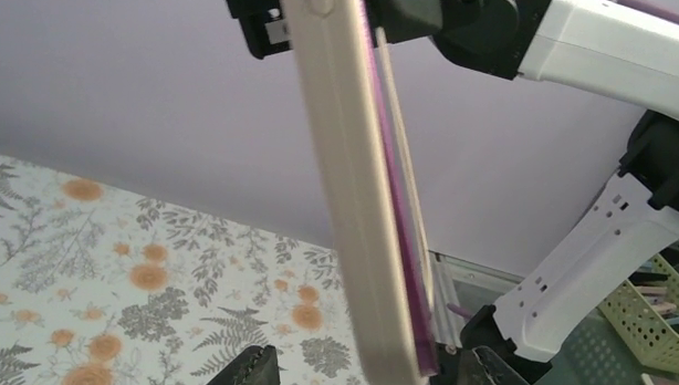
- How far is point (480, 127) from me, looking through this camera? Roughly is fine. Tell me briefly.
- The depth of point (480, 127) is 71 centimetres.
- Depth estimate for point (121, 0), please. Roughly is fine. Tell me briefly.
- The range from the camera to point (121, 0) is 61 centimetres.
- How long would a straight line from point (503, 238) to point (121, 0) be? Roughly is fine. Tell me briefly.
- As the crow flies, point (503, 238) to point (121, 0) is 68 centimetres.
- Where along the depth axis is point (656, 153), counting from the camera? Roughly is fine. Tell me briefly.
- From the lens, point (656, 153) is about 38 centimetres away.
- Give the depth of point (503, 238) relative to the camera. Roughly is fine. Tell me briefly.
- Point (503, 238) appears at a camera distance of 82 centimetres.
- What is the depth value of point (491, 133)? Roughly is fine. Tell me briefly.
- The depth of point (491, 133) is 71 centimetres.
- Report the depth value at point (494, 328). Roughly is fine. Tell me briefly.
- Seen from the camera, point (494, 328) lies at a depth of 49 centimetres.
- Please tell me the depth of point (173, 285) as seen from the camera. Roughly is fine. Tell me briefly.
- The distance from the camera to point (173, 285) is 57 centimetres.
